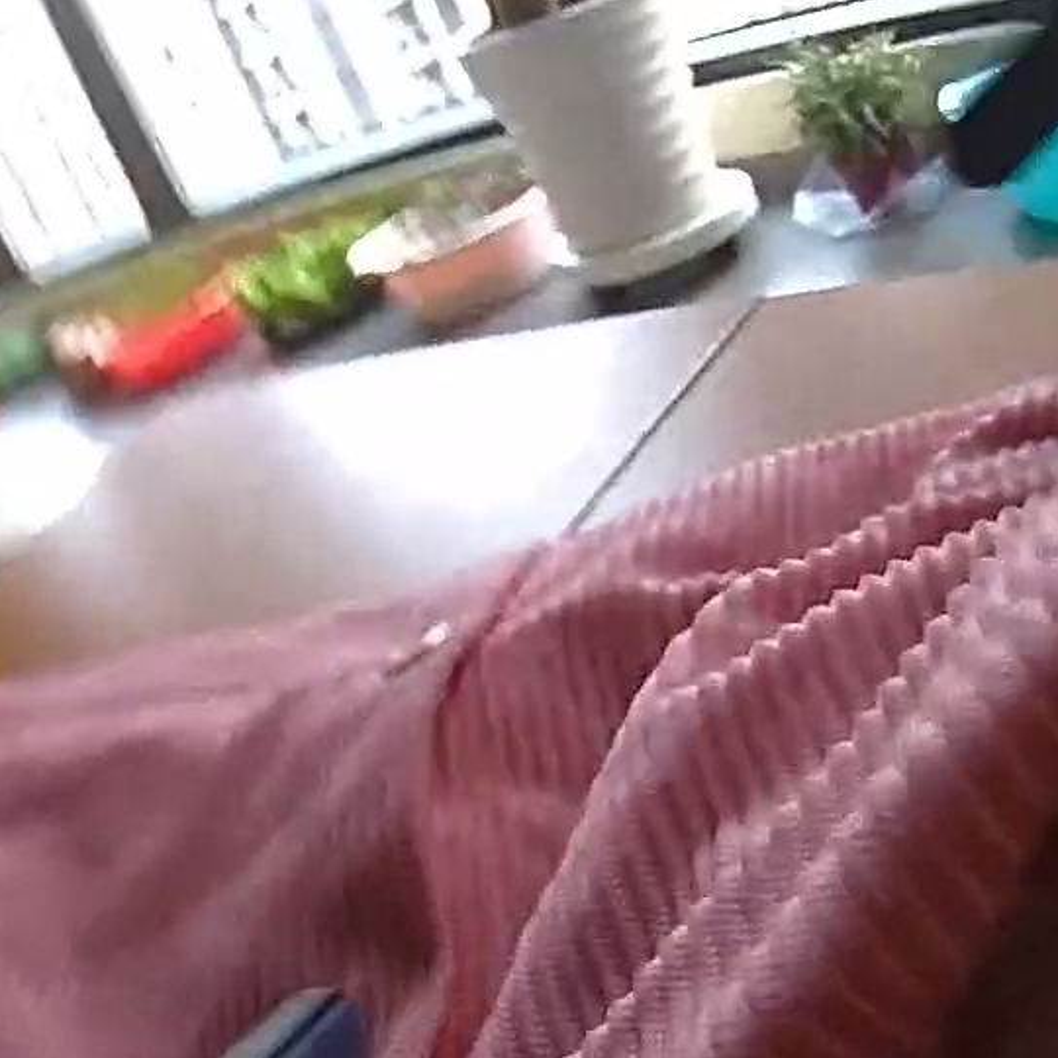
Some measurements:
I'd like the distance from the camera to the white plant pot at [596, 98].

185.9 centimetres

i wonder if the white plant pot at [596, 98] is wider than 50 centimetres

nope

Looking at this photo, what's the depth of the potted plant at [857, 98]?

185.5 centimetres

